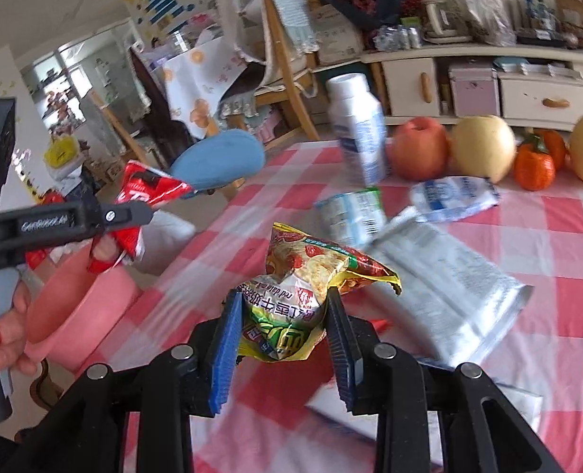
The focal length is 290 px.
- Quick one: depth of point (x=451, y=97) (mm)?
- ~1084 millimeters
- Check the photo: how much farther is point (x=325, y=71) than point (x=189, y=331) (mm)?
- ~1094 millimeters
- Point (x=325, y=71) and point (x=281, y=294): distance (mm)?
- ~1547 millimeters
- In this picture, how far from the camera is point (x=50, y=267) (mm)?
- ~1936 millimeters
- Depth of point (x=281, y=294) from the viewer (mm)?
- ~114 millimeters
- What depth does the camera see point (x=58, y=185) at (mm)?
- ~2397 millimeters
